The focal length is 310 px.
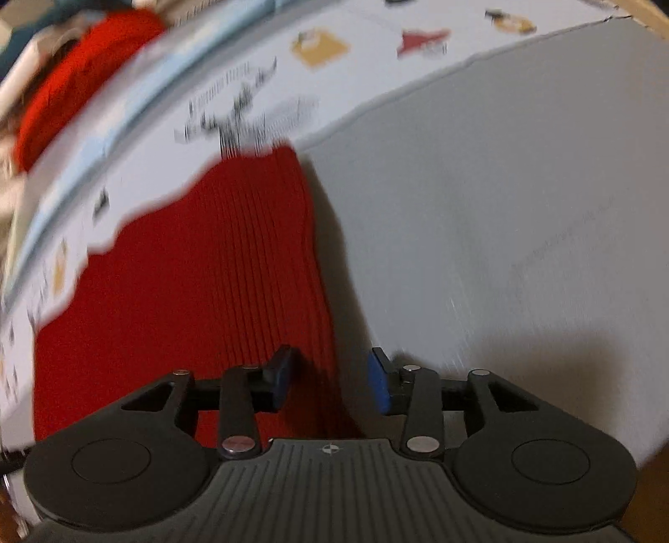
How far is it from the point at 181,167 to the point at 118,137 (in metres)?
0.378

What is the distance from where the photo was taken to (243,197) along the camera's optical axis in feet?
0.637

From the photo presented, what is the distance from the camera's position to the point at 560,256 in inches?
6.59

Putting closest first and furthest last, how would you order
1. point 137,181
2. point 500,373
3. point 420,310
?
point 500,373 < point 420,310 < point 137,181

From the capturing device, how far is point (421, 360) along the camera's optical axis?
0.183 m

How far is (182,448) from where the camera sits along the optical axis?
53mm

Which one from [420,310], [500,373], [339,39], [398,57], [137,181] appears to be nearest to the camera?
[500,373]

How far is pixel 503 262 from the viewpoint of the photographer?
0.598 feet

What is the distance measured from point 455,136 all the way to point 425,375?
0.212 m

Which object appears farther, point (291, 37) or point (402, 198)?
point (291, 37)

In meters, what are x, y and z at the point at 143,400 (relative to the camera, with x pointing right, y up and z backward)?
(-0.054, -0.034, -0.073)

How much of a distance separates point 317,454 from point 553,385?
0.544 ft

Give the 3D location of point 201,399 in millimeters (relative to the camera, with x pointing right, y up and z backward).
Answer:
(-40, -36, -85)

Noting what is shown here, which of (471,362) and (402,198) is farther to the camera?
(402,198)

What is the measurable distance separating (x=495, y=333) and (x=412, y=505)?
15.5 centimetres

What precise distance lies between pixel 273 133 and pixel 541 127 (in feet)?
0.875

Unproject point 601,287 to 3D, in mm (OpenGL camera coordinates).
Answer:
(177, -4, -149)

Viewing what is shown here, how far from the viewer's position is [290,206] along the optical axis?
0.187 meters

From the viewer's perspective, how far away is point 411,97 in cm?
25.6

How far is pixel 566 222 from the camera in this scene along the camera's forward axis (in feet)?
0.562

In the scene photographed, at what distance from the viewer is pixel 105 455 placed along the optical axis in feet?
0.144

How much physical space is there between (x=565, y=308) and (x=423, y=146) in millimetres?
165

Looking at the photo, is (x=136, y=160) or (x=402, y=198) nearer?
(x=402, y=198)
